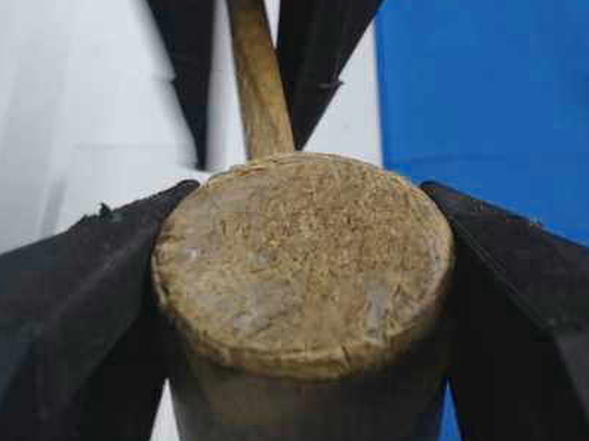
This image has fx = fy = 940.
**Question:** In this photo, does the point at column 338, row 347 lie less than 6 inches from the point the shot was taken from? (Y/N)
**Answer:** Y

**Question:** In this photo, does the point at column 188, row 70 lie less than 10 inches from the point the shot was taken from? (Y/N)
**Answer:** Y

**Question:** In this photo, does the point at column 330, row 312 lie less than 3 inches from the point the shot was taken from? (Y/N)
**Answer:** N

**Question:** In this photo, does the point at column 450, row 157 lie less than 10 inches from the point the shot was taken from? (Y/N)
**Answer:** N

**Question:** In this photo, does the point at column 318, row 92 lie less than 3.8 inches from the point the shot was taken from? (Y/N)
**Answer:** N

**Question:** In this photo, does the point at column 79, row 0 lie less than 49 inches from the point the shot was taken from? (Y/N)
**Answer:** Y

